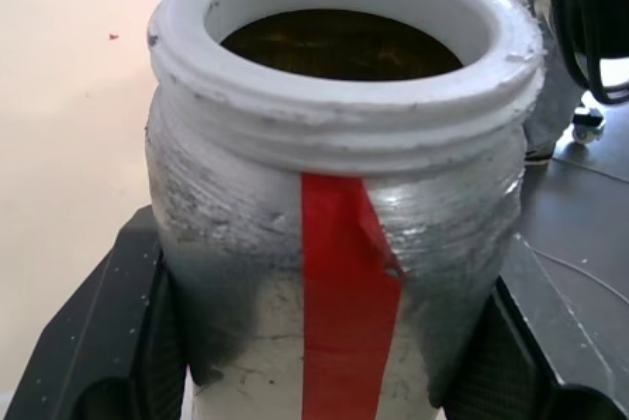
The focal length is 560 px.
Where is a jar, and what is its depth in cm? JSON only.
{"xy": [337, 214], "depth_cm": 5.5}
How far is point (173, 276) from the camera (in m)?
0.070
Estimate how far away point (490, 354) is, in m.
0.069
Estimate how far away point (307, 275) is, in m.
0.057
